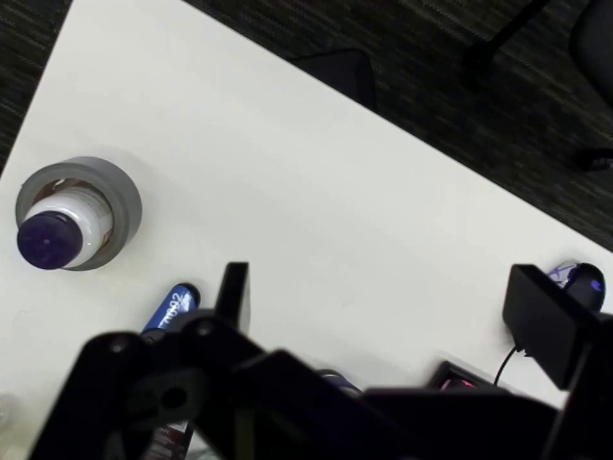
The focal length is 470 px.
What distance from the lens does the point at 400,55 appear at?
122.1 centimetres

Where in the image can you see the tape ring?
[126, 191]

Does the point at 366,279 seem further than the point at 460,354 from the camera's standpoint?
No

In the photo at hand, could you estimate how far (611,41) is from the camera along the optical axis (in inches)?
30.92

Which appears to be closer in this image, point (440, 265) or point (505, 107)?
point (440, 265)

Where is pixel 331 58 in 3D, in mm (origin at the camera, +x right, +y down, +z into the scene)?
(62, -434, 1186)

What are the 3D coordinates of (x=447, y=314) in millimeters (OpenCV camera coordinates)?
(160, 96, 536)

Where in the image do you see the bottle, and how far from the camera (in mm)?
(87,214), 393 mm

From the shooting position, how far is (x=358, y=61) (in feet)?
3.922

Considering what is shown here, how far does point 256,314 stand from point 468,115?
0.993 metres

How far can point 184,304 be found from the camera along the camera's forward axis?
47.9 cm

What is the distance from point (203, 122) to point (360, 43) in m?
0.864

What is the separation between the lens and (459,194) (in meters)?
0.505

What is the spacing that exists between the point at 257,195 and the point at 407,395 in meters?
0.398

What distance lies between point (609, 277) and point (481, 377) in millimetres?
184

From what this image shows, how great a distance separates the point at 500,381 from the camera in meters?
0.566

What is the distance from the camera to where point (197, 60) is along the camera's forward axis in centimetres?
44.7

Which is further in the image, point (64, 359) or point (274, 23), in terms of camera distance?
point (274, 23)

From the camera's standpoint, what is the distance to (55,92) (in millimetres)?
441
